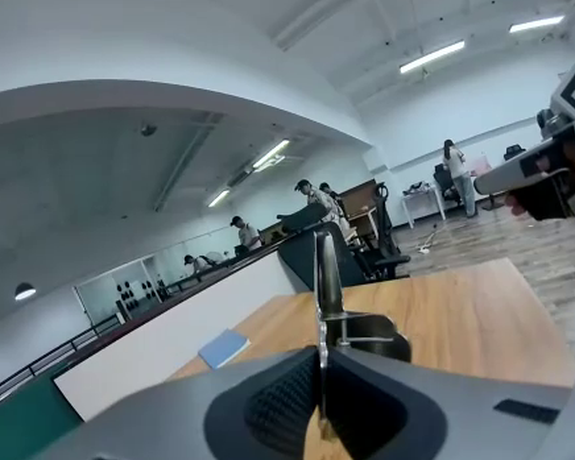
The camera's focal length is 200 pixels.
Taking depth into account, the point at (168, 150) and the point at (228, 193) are 2.2 m apart.
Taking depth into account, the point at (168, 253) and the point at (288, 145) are 4.3 m apart.
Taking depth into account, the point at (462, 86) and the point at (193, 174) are 6.6 m apart.
